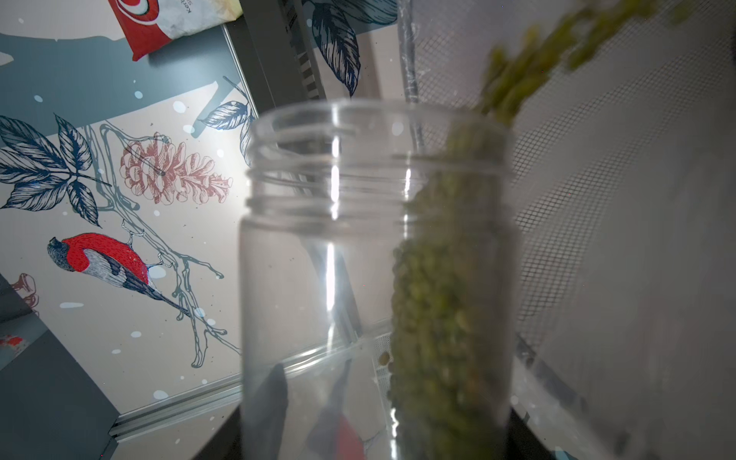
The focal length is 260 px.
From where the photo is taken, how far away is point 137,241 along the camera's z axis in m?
0.47

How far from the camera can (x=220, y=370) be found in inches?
22.95

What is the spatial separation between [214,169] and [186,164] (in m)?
0.04

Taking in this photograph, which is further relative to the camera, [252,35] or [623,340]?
[252,35]

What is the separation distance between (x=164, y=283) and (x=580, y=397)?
2.047ft

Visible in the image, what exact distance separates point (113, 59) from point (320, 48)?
11.80 inches

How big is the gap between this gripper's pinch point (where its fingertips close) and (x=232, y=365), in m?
0.62

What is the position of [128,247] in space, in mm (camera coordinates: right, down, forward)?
(-434, 39, 470)

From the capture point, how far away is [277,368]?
0.289ft

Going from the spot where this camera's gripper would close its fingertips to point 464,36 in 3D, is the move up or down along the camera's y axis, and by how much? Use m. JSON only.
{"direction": "up", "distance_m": 0.161}

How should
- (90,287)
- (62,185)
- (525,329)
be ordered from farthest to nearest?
1. (90,287)
2. (62,185)
3. (525,329)

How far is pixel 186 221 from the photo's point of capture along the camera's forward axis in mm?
471

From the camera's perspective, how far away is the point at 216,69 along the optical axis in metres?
0.40

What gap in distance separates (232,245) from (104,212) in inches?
8.26

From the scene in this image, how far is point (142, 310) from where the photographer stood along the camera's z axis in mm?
512

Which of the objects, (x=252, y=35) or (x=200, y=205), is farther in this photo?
(x=200, y=205)

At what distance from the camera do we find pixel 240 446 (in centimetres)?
6.3

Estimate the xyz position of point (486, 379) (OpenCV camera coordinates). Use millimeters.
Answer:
(51, 61, 109)

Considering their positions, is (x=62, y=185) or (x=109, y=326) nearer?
(x=62, y=185)

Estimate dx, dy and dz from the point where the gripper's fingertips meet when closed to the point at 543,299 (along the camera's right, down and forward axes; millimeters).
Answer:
(97, -12, 47)

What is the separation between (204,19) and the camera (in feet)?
1.04

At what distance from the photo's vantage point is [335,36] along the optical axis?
0.41 metres

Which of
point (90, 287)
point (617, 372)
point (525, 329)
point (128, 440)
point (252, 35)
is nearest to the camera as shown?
point (617, 372)

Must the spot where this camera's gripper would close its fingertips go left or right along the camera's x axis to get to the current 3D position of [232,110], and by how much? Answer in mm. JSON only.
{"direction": "left", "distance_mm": 220}

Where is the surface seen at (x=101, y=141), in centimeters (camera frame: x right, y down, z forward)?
(-42.1, -12.4, 40.9)

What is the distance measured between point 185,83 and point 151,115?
7.4 centimetres

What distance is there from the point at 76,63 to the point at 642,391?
0.65m
